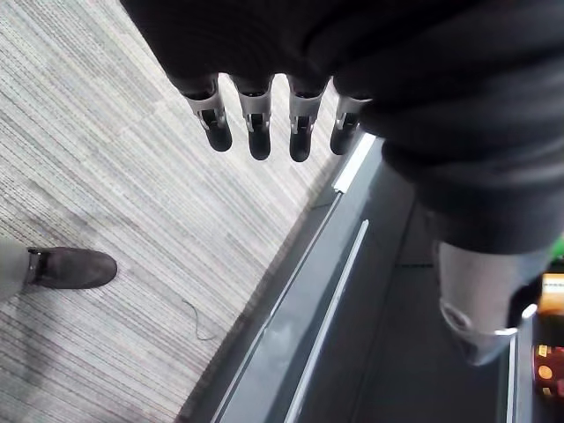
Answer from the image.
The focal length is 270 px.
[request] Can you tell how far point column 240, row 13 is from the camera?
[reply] 6.1 centimeters.
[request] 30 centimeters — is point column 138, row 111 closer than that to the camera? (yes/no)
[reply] No.
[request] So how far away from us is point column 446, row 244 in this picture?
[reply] 7.2 centimeters.
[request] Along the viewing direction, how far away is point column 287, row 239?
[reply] 75.1 centimeters.
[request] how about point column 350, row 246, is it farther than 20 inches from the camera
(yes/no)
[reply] Yes.
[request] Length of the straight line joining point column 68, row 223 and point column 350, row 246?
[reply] 57.0 centimeters.
